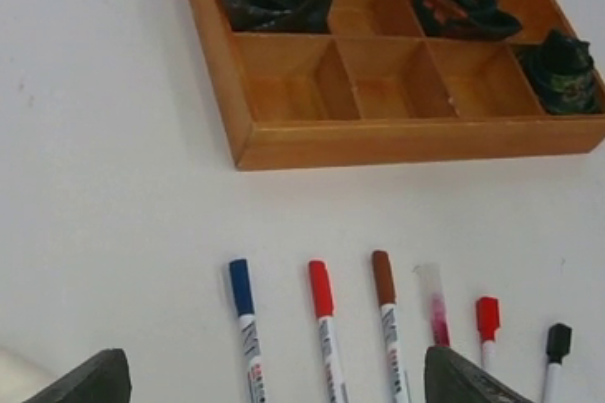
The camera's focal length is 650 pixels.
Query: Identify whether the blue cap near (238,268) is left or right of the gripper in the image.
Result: Left.
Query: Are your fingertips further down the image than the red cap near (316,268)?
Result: Yes.
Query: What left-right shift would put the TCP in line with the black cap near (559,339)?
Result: 20 centimeters to the right.
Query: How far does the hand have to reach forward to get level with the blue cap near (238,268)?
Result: 19 centimeters.
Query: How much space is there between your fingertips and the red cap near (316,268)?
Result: 29 centimeters.
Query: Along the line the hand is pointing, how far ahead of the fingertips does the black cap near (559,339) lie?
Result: 18 centimeters.
